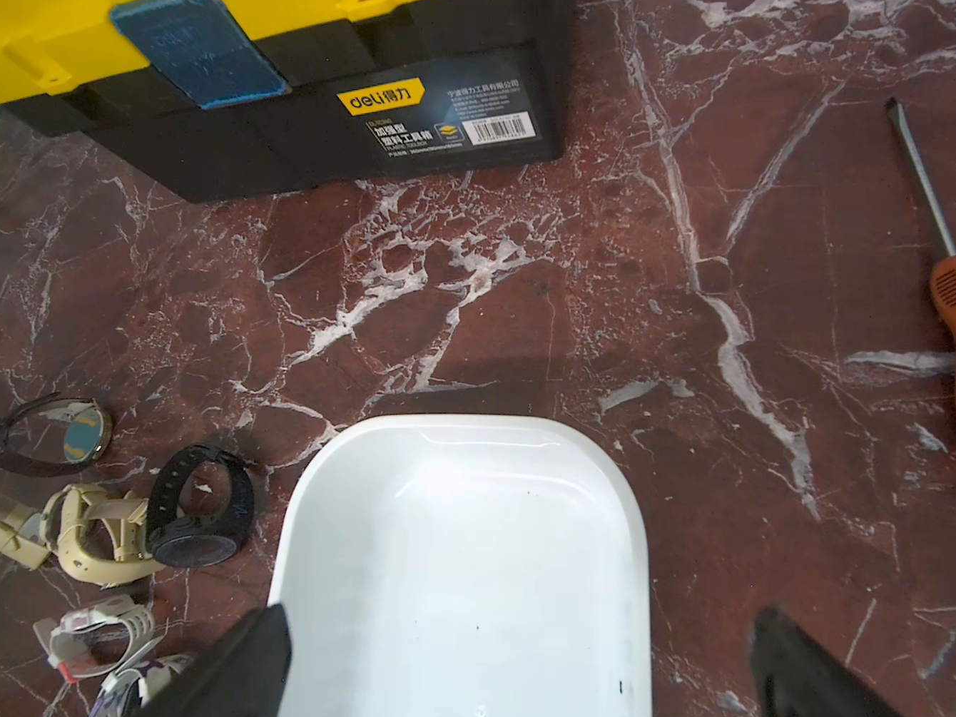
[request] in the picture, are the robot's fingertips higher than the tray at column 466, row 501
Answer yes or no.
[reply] no
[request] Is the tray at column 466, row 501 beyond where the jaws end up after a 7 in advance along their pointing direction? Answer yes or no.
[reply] no
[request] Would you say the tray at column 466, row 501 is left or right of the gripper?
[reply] left
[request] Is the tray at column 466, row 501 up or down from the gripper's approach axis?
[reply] down
